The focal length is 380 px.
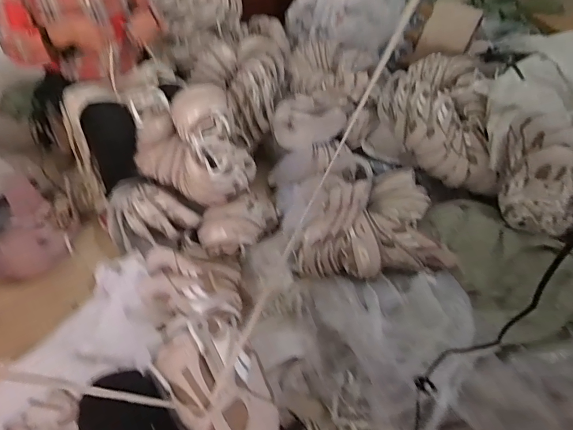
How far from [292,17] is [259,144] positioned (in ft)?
3.351

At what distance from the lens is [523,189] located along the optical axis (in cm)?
105.6

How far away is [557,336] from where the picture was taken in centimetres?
82.5

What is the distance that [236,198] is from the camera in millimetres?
1097

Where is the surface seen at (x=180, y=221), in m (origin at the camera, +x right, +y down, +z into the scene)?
(-0.300, 0.019, 1.084)

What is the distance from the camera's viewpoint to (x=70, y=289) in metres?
1.163

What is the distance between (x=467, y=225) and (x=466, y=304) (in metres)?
0.341

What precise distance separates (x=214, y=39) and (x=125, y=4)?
1.468 feet

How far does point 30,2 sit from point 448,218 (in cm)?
130.8

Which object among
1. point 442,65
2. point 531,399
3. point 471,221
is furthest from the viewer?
point 442,65

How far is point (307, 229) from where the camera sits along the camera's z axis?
1.059m

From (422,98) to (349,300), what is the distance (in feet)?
2.489

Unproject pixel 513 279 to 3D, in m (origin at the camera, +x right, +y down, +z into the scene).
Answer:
(0.613, 0.175, 1.030)

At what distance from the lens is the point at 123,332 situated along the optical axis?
0.956 metres

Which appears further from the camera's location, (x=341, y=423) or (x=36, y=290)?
(x=36, y=290)

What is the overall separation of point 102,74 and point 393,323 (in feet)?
3.483

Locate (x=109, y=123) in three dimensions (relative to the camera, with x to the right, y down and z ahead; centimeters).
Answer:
(-54.3, -28.2, 117.1)

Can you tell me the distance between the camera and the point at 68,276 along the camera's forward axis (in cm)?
117.1

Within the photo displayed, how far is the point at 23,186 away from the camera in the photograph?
4.038 ft

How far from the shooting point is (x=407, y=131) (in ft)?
4.282

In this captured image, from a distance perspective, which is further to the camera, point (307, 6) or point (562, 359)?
point (307, 6)

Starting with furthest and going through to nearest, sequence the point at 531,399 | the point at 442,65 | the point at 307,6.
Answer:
the point at 307,6
the point at 442,65
the point at 531,399

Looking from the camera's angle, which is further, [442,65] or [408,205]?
[442,65]
